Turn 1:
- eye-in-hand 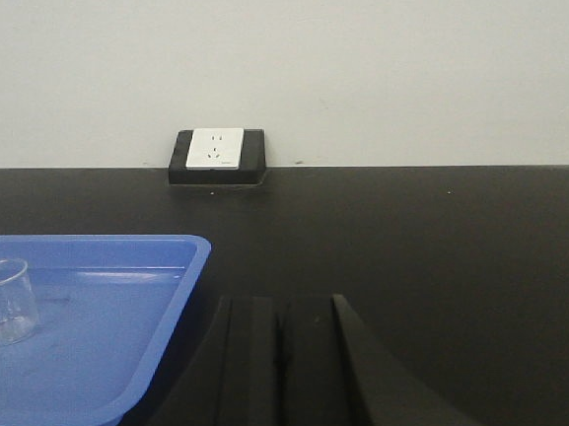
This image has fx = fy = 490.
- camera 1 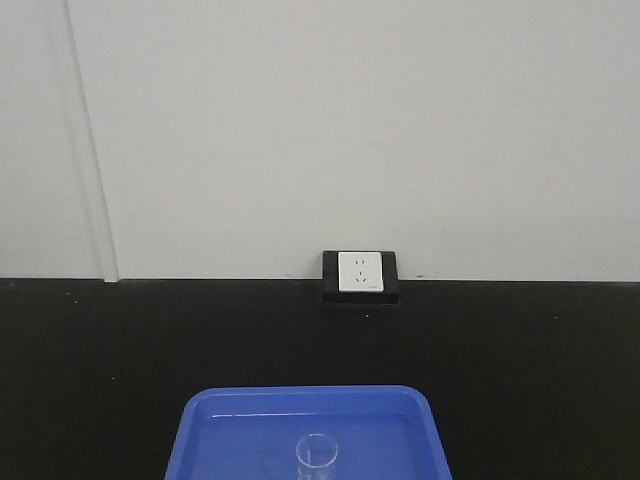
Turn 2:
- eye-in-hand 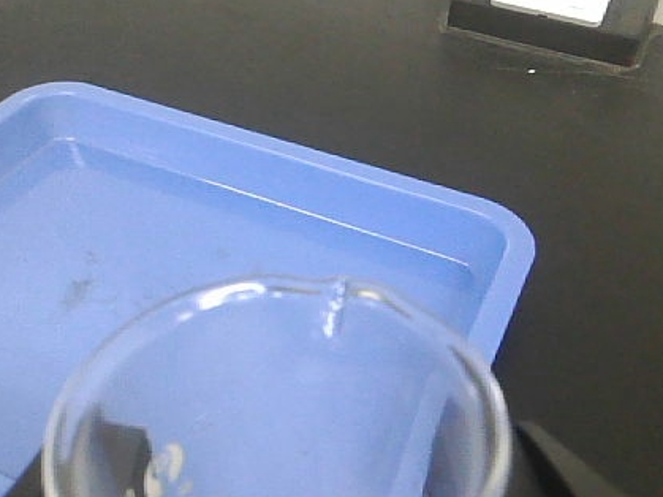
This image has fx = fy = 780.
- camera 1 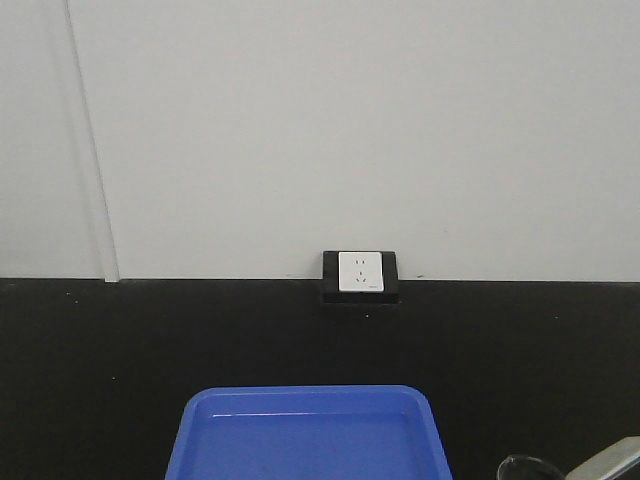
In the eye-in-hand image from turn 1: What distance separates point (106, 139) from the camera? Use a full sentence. The distance from the camera to point (106, 139) comes out to 86.3 centimetres.
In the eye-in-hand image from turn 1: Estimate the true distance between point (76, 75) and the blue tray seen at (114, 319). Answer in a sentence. The 3D distance between point (76, 75) and the blue tray seen at (114, 319) comes to 54.7 centimetres.
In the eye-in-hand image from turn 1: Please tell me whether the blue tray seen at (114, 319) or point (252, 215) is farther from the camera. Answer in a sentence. Between the blue tray seen at (114, 319) and point (252, 215), the greater distance from the camera belongs to point (252, 215).
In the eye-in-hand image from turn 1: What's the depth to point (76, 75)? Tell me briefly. Point (76, 75) is at a depth of 82.6 centimetres.
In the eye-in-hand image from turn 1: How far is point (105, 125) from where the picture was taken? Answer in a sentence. Relative to the camera, point (105, 125) sits at a depth of 85.3 centimetres.
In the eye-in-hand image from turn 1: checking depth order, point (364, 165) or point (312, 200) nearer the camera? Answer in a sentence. When point (364, 165) and point (312, 200) are compared by distance to the camera, the closer is point (312, 200).
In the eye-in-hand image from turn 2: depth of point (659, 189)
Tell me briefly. The distance from the camera to point (659, 189) is 49.3 centimetres.
